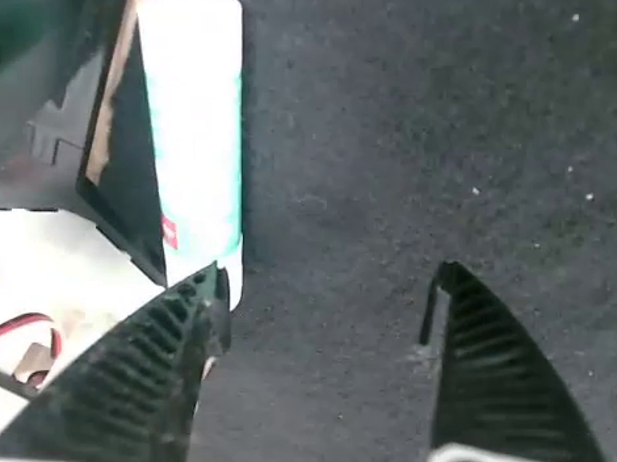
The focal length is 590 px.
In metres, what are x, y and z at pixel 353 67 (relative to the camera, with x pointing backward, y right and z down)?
(-0.130, 0.010, -0.036)

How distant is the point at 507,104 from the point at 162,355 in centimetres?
8.9

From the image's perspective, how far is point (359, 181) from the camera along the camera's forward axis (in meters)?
0.15

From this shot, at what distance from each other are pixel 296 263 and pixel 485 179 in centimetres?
5.6

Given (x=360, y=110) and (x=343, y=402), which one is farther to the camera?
(x=343, y=402)

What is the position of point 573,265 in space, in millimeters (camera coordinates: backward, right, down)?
(-158, 67, 9)

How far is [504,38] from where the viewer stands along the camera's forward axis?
0.12 meters

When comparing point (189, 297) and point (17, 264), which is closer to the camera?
point (189, 297)

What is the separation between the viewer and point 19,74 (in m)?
0.11

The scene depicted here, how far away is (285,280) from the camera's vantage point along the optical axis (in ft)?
0.57

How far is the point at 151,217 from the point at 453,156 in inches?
3.33

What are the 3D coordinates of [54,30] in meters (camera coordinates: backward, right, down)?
(-0.119, -0.053, -0.041)

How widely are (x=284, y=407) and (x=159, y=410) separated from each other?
12.5 cm

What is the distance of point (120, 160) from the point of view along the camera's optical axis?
0.516 feet

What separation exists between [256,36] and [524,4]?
5.4cm

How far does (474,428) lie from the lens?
3.49 inches

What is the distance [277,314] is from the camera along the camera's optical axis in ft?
0.60

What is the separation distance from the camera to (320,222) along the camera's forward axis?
0.16 metres

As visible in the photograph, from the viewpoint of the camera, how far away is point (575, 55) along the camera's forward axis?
124 millimetres

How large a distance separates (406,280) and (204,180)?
65 mm
